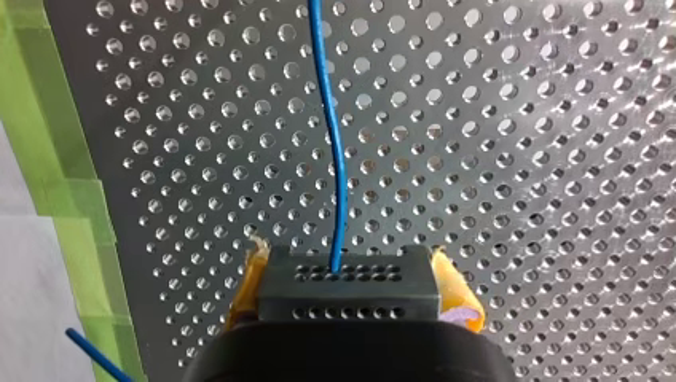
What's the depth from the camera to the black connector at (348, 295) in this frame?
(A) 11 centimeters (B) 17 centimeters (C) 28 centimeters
(A) 11 centimeters
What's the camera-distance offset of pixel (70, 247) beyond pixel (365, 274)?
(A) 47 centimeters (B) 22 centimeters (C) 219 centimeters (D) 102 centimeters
(B) 22 centimeters
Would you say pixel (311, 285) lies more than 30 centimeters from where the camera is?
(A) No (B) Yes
(A) No
